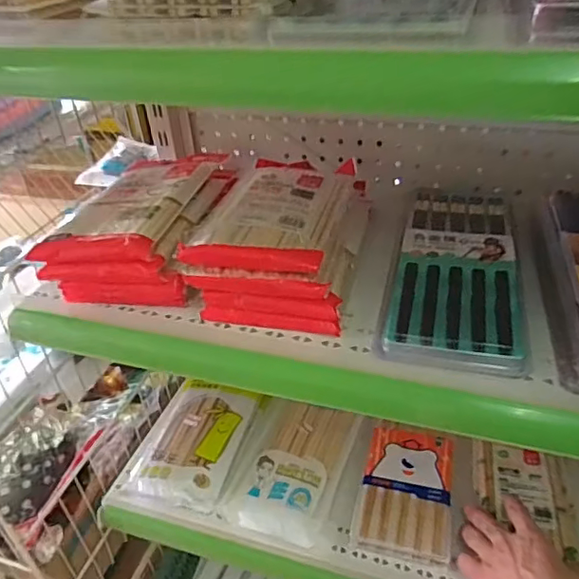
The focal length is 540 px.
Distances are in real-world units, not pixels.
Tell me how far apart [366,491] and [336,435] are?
91 mm

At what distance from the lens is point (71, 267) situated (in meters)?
0.497

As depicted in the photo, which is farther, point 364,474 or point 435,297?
point 364,474

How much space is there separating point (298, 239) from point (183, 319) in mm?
130

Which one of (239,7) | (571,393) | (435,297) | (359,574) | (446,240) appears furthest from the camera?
(359,574)

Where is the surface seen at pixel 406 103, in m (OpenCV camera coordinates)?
(0.177, -0.280, 0.821)

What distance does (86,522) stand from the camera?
743 millimetres

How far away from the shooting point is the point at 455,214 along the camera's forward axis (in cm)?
56.6

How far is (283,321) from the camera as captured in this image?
47.7 centimetres

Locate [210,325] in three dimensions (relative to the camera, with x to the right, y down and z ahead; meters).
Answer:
(-0.071, 0.032, 0.488)

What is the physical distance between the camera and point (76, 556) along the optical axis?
28.91 inches

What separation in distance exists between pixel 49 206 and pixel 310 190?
2.331ft

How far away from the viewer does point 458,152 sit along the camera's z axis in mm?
669

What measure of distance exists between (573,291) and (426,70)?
1.515ft

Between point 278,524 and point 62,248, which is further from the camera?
point 278,524

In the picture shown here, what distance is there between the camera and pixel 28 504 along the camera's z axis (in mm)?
807

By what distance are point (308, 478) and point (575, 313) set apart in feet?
1.303

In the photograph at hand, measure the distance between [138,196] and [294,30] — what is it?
0.293 metres

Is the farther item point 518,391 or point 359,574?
point 359,574

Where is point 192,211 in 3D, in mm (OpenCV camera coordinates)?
(-100, -81, 560)

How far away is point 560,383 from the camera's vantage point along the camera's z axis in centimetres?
40.9

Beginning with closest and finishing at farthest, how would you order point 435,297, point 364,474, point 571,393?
point 571,393
point 435,297
point 364,474

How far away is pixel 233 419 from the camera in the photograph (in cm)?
75.2
